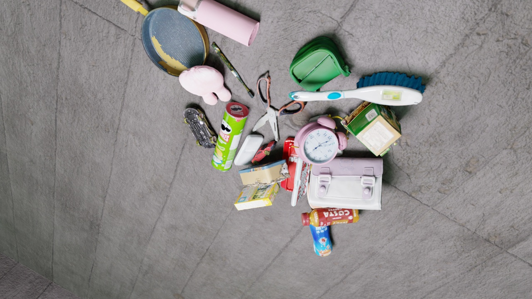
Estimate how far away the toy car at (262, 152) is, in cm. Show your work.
Edge pixels: (251, 162), (276, 141)
True span ≈ 10.1 cm
Span in the image = √((276 - 251)² + (162 - 141)²) = 33 px
Focal length ≈ 380 px
Distance = focal length × true span / span in the image = 380 × 10.1 / 33 = 116.3 cm
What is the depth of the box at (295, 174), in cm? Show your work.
Edge pixels: (289, 136), (294, 206)
True span ≈ 21.1 cm
Span in the image = √((294 - 289)² + (206 - 136)²) = 70 px
Distance = focal length × true span / span in the image = 380 × 21.1 / 70 = 114.5 cm
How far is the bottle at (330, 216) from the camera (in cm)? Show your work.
Edge pixels: (301, 218), (358, 214)
True span ≈ 17.9 cm
Span in the image = √((358 - 301)² + (218 - 214)²) = 57 px
Distance = focal length × true span / span in the image = 380 × 17.9 / 57 = 119.3 cm
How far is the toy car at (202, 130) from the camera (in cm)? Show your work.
Edge pixels: (189, 107), (211, 148)
True span ≈ 14.8 cm
Span in the image = √((211 - 189)² + (148 - 107)²) = 47 px
Distance = focal length × true span / span in the image = 380 × 14.8 / 47 = 119.7 cm
